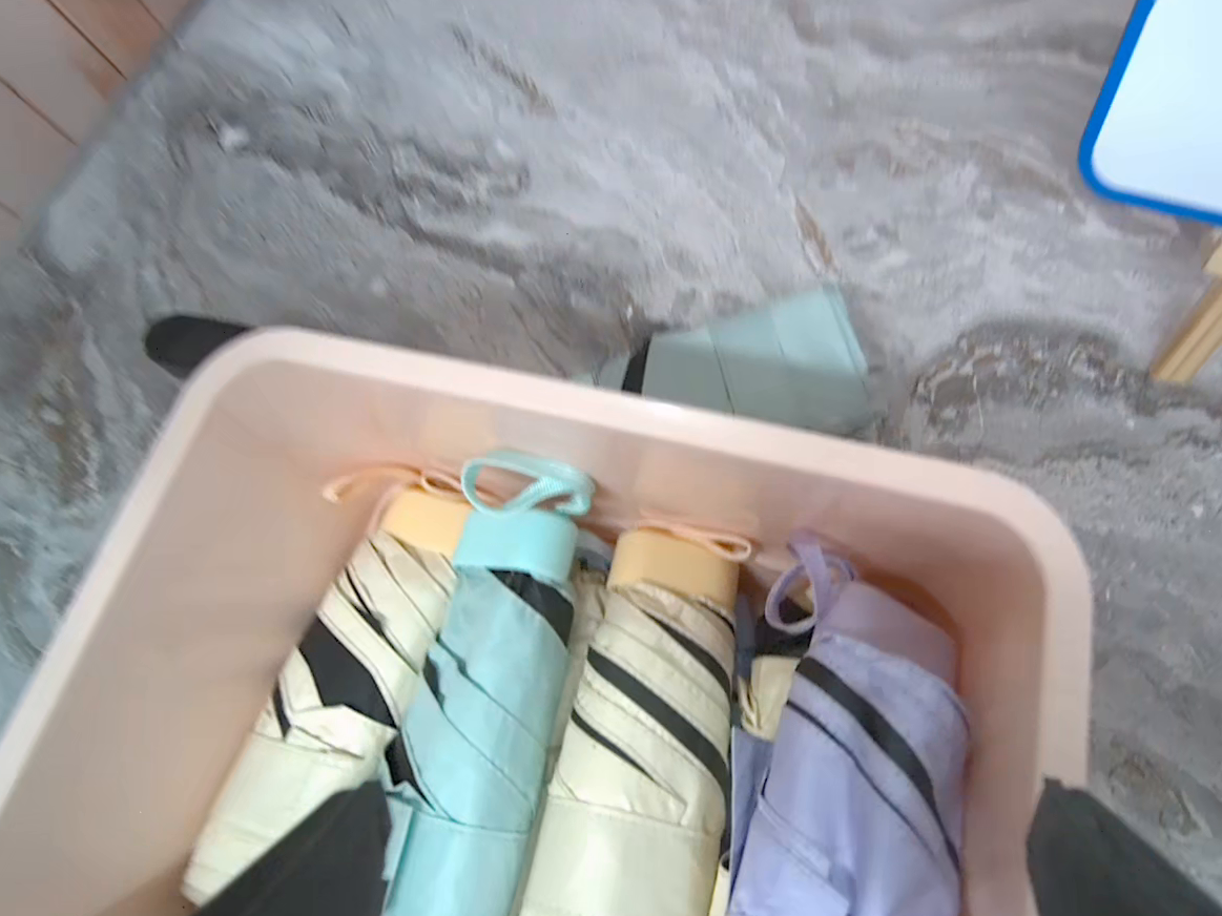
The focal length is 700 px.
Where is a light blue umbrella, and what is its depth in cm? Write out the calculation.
Pixel: (493, 677)
Edges: (406, 749), (543, 777)
Span in pixels = sqrt((543 - 406)^2 + (777 - 749)^2) = 140 px
Physical span ≈ 4.7 cm
Depth = focal length * physical span / span in pixels = 700 * 4.7 / 140 = 23.5 cm
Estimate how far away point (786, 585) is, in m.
0.256
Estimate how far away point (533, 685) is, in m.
0.248
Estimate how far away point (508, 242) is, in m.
0.431
